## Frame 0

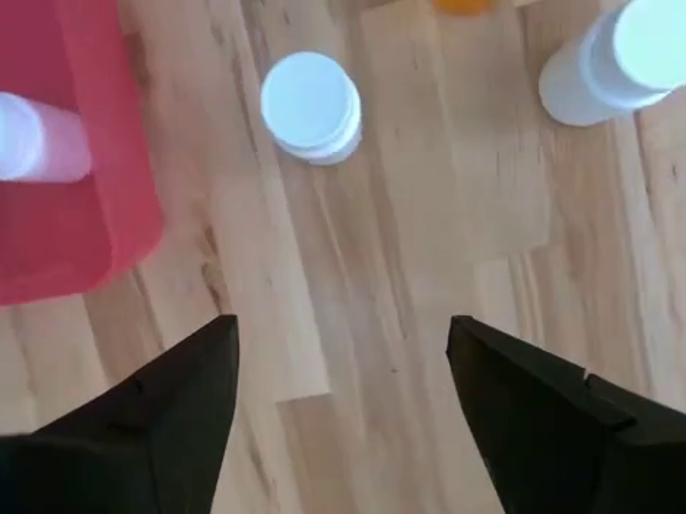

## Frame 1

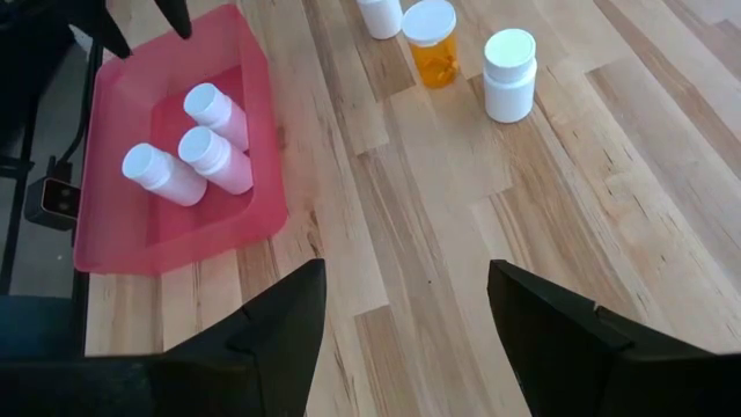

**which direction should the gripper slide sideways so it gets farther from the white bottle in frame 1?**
right

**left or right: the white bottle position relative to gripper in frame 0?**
right

